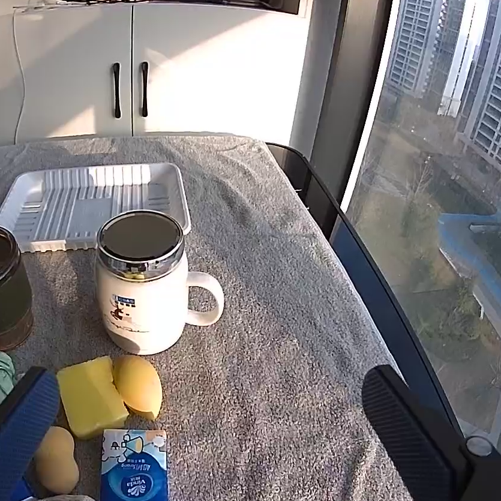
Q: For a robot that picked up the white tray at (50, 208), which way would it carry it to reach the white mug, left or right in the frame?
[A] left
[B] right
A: B
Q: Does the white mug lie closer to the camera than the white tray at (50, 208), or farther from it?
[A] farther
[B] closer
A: B
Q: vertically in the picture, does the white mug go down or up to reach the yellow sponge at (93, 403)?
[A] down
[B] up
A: A
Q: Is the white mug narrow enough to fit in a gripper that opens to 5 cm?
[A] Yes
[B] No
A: B
